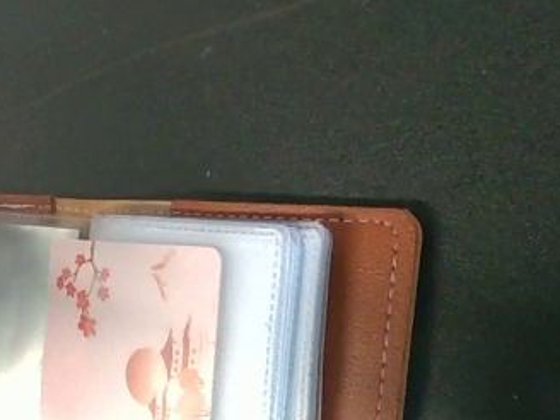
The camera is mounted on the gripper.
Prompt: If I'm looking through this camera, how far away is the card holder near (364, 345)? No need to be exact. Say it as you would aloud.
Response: One hundred twenty-nine millimetres.

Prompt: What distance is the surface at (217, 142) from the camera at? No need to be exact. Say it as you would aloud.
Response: One hundred fifty-six millimetres.

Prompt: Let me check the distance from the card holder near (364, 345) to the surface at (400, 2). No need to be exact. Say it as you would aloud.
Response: Sixty-seven millimetres.

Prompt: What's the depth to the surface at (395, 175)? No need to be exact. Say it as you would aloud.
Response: One hundred thirty-three millimetres.

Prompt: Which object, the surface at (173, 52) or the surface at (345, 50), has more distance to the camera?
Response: The surface at (173, 52).

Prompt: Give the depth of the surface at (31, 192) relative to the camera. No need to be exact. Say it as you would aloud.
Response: One hundred eighty-nine millimetres.

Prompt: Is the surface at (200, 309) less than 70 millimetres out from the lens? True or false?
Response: False.

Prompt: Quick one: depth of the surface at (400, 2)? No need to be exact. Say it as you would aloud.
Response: One hundred thirty-eight millimetres.

